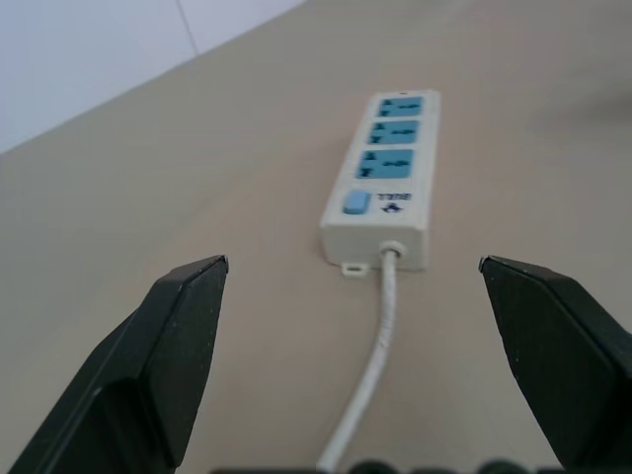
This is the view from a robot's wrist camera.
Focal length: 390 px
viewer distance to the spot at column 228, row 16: 0.692 meters
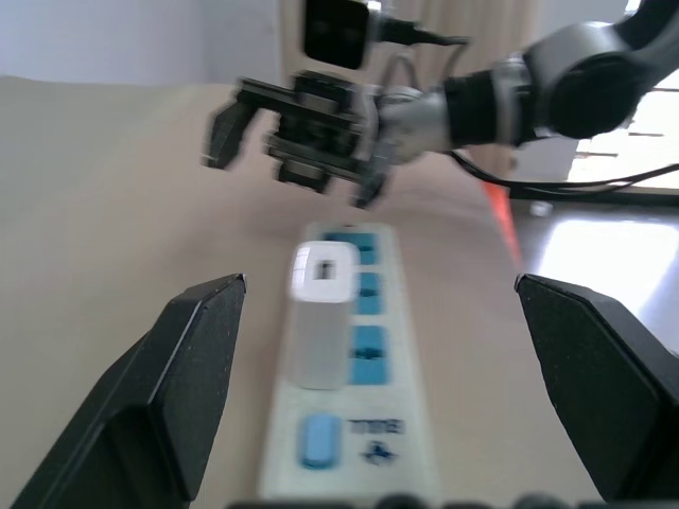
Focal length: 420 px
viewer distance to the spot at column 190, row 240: 0.300 meters
